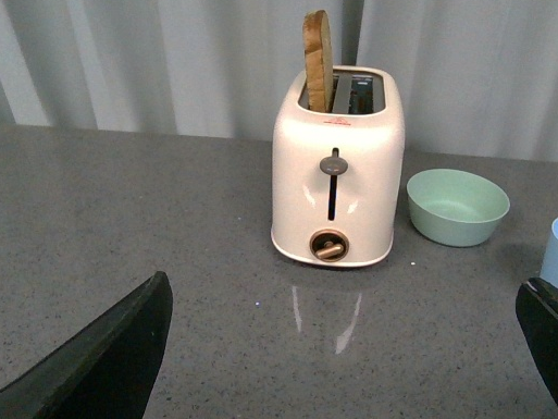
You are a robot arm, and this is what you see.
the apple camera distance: no apple in this image
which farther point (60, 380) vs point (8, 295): point (8, 295)
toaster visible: yes
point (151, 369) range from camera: 9 centimeters
